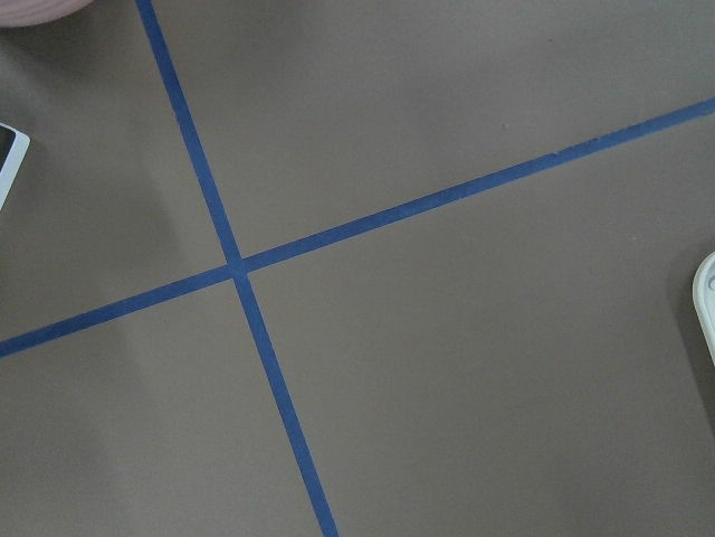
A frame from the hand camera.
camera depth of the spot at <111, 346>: 33.4 cm
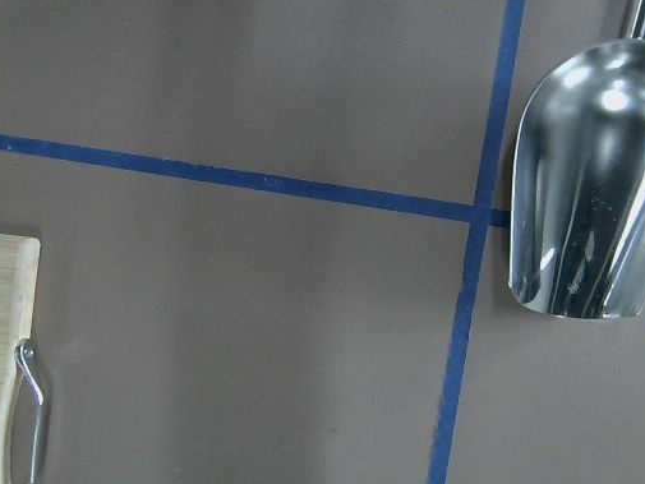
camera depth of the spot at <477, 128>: 34.4 cm
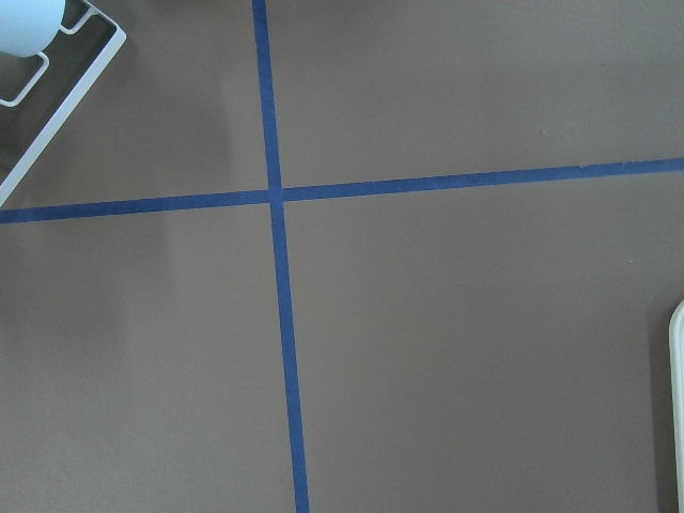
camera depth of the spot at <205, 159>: 34.9 cm
